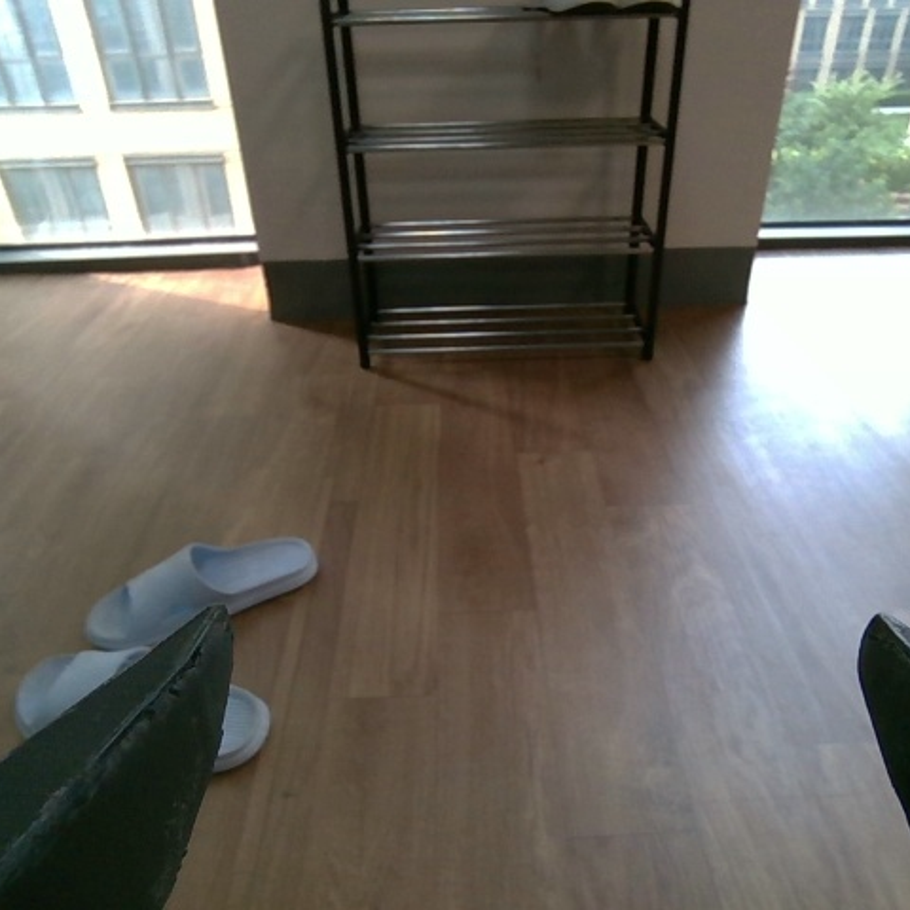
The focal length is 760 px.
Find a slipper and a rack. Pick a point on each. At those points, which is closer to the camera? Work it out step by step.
Slipper: at (201, 577), depth ≈ 77.7 cm
Rack: at (630, 236), depth ≈ 135.5 cm
Comparison: 77.7 < 135.5
Closer to the camera: slipper
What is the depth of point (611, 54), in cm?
117.6
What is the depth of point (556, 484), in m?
1.015
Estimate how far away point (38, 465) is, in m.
1.057
